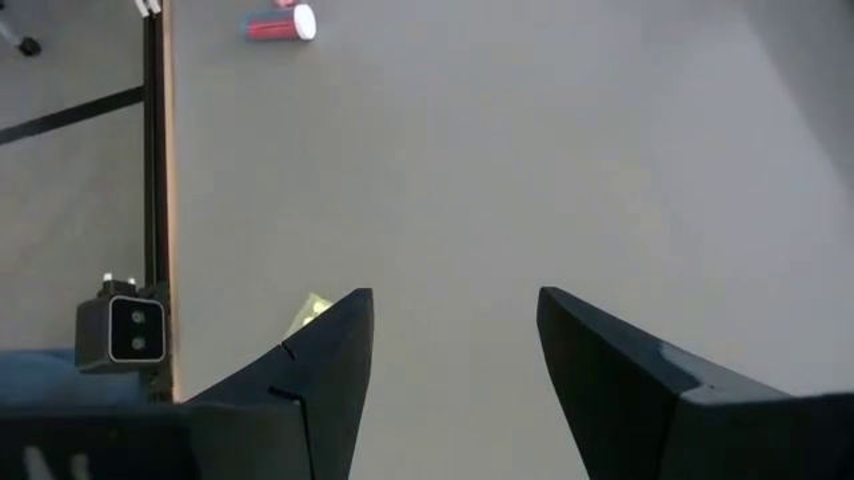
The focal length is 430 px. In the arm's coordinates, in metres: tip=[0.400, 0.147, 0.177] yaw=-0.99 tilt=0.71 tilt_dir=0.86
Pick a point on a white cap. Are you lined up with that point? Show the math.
White cap: at (307, 32)
Spot straight below the gripper: (501, 355)
Error right in the picture ≈ -0.147 m
Error up in the picture ≈ 0.265 m
Picture right, in the arm's axes = (cos(yaw), sin(yaw)) = (cos(-0.99), sin(-0.99)) = (0.549, -0.836)
Picture up, in the arm's axes = (-sin(yaw), cos(yaw)) = (0.836, 0.549)
Move = error right × picture right + error up × picture up = -0.147 × (0.549, -0.836) + 0.265 × (0.836, 0.549) = (0.141, 0.268) m
Goal = tip + move = (0.400, 0.147) + (0.141, 0.268) = (0.541, 0.415) m
Length of the move = √(0.141² + 0.268²) = 0.303 m
Lined up (within 0.02 m)? 0.303 ≥ 0.02, so no
